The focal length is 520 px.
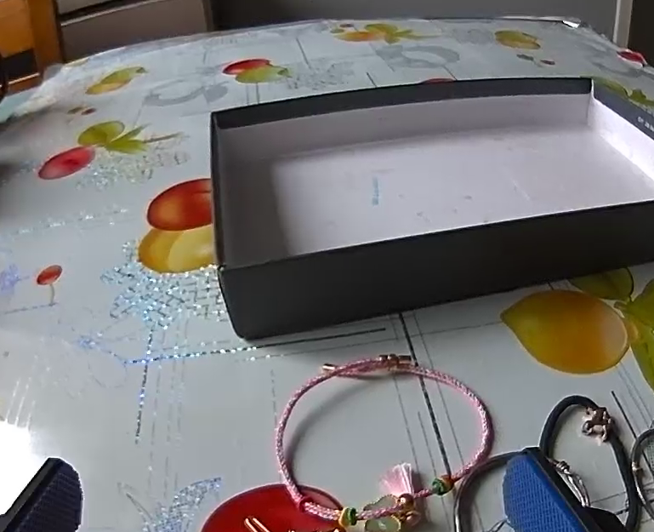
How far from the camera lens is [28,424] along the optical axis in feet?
0.63

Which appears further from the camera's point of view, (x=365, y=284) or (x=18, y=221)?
(x=18, y=221)

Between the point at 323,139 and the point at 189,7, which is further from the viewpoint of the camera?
the point at 189,7

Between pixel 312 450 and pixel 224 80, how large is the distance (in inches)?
16.63

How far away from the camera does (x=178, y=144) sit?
1.280ft

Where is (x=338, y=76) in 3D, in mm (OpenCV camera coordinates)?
(12, -184, 484)

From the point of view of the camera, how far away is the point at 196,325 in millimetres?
234

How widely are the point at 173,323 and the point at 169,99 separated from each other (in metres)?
0.32

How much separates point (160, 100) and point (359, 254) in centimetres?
36.0

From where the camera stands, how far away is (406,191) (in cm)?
30.5

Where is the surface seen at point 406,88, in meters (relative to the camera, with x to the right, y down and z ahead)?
(0.055, -0.122, 0.341)

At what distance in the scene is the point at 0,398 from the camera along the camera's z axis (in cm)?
20.3

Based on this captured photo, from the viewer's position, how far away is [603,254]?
0.23 meters

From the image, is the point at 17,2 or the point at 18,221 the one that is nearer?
the point at 18,221

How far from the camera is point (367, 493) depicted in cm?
16.5

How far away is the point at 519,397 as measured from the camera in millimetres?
190

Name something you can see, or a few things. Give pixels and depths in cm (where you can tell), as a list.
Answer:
- shallow dark box [463, 263]: 22.0 cm
- wooden chair [13, 29]: 64.0 cm
- pink cord bracelet [383, 425]

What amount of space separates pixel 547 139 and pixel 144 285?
293 mm
